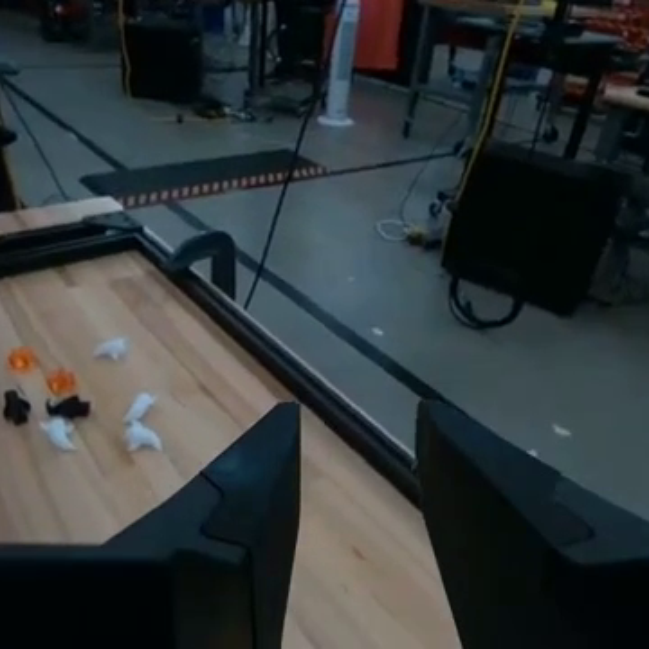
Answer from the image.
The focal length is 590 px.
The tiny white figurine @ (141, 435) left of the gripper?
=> Yes.
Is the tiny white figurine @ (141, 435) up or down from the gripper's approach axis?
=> Down.
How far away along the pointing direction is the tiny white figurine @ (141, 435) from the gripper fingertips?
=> Approx. 12.1 inches.
